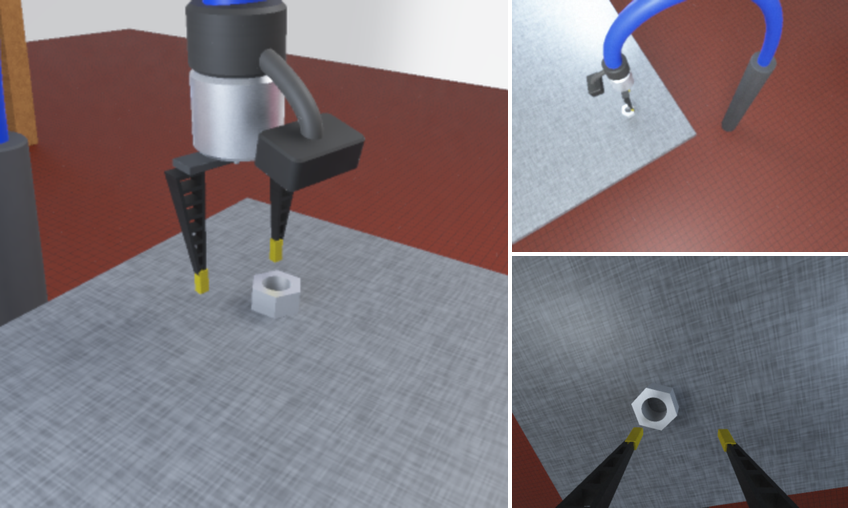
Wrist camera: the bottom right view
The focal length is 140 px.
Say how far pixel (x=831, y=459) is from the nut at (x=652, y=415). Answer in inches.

7.8 inches

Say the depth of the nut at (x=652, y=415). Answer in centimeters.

14.5 centimeters

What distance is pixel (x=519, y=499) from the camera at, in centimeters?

116.2 centimeters

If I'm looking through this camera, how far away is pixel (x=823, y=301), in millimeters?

120 millimeters

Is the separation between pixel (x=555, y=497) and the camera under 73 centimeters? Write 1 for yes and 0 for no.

0

